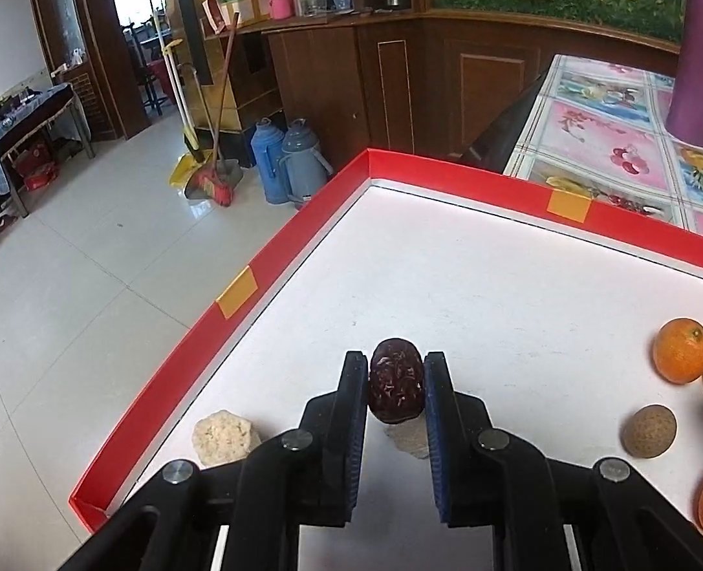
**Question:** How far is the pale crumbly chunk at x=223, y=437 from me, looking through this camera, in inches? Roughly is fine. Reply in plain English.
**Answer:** The camera is separated from the pale crumbly chunk at x=223, y=437 by 5 inches.

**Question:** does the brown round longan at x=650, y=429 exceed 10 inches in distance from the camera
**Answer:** no

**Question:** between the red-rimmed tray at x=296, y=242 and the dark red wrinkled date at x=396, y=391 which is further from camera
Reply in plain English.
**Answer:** Comparing how far the red-rimmed tray at x=296, y=242 and the dark red wrinkled date at x=396, y=391 are from the camera, the farther is the red-rimmed tray.

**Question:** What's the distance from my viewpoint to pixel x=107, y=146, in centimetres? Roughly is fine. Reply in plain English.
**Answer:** The distance from the camera to pixel x=107, y=146 is 296 centimetres.

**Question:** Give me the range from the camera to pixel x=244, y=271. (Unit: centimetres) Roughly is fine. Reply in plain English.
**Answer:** The z-distance from the camera to pixel x=244, y=271 is 18 centimetres.

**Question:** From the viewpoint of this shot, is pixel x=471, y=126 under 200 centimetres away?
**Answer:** yes

